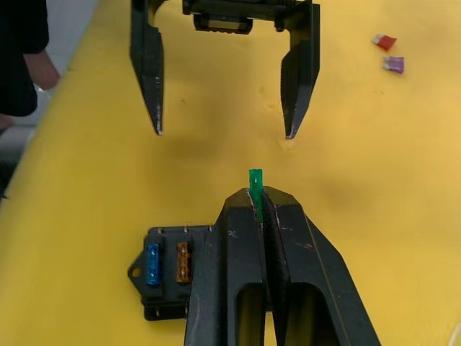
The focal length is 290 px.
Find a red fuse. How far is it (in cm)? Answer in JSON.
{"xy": [386, 41], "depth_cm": 28.6}
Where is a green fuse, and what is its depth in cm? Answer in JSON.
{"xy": [256, 185], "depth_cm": 9.5}
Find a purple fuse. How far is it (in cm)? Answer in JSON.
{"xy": [392, 65], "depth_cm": 27.4}
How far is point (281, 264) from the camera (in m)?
0.064
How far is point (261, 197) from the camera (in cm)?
9.1
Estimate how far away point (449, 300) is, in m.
0.176
